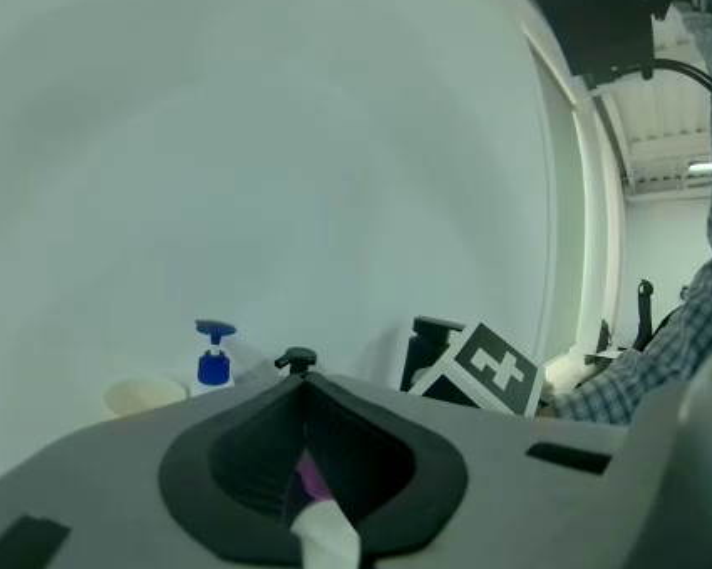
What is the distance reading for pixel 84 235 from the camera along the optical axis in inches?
6.42

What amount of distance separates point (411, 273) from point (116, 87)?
47.1 cm

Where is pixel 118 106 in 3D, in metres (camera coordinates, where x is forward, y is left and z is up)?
(0.157, 0.254, 0.196)

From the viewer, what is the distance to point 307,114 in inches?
11.03

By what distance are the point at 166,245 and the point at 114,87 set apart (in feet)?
0.68

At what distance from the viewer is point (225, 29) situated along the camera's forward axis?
7.98 inches

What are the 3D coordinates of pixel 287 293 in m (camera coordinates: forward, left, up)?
(0.293, 0.080, -0.012)

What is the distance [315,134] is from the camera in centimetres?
29.0

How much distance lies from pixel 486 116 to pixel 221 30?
568 mm

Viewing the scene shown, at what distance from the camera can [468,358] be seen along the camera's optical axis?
0.480 ft

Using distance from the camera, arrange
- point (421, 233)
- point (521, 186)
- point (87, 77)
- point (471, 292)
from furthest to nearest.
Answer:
point (521, 186), point (471, 292), point (421, 233), point (87, 77)

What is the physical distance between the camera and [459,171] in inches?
17.65

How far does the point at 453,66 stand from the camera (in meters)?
0.44

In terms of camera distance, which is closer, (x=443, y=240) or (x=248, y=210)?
(x=248, y=210)

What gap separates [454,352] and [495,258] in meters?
0.46

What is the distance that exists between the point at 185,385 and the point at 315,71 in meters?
0.45

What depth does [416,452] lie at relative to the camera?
2.30 inches

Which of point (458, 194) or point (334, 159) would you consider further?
point (458, 194)

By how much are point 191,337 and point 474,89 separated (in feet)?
2.38

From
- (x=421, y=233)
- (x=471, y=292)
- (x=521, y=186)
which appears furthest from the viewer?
(x=521, y=186)

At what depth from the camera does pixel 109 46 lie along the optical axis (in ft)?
0.42

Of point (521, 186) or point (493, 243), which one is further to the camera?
point (521, 186)

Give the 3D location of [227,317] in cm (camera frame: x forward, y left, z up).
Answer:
(25.8, 14.1, -4.0)
